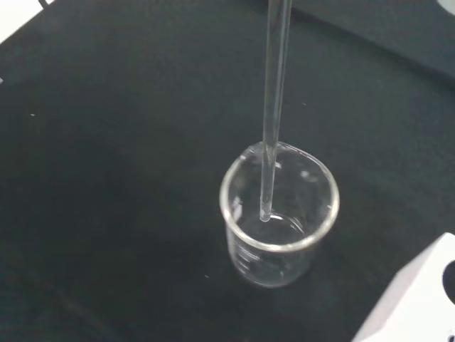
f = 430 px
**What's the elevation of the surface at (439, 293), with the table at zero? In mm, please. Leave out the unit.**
87

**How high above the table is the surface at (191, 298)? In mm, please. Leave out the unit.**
0

